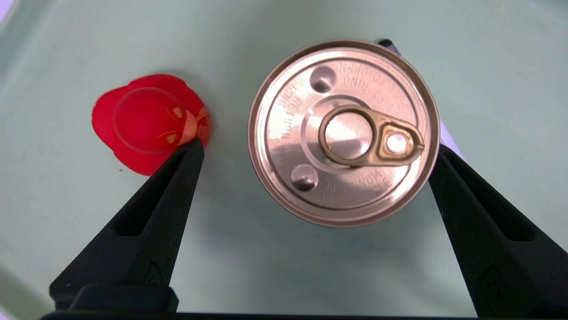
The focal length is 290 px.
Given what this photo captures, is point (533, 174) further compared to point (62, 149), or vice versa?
point (62, 149)

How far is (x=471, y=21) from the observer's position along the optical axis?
0.442 feet

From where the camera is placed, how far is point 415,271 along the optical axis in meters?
0.133

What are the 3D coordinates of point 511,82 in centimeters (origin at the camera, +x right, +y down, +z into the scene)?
(10.4, -3.6, 13.2)

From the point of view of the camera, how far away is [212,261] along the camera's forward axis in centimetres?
14.3

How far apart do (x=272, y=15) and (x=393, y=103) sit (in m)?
0.081

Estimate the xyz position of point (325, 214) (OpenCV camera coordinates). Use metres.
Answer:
(0.014, 0.019, 0.105)

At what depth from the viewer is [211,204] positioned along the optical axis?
14.4 cm

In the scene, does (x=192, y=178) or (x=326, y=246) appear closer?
(x=192, y=178)

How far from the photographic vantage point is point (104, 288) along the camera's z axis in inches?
2.24

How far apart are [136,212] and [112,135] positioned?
0.061 m

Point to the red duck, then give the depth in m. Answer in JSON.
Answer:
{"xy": [148, 122], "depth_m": 0.106}

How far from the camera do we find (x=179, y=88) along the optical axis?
0.127m

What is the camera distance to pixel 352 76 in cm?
10.5

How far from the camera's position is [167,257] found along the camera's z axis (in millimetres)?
83

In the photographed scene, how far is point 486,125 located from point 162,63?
162mm

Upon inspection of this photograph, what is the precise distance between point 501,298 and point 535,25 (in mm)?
131

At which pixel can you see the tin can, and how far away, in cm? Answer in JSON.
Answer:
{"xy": [344, 133], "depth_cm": 10.4}

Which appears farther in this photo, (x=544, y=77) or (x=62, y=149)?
(x=62, y=149)
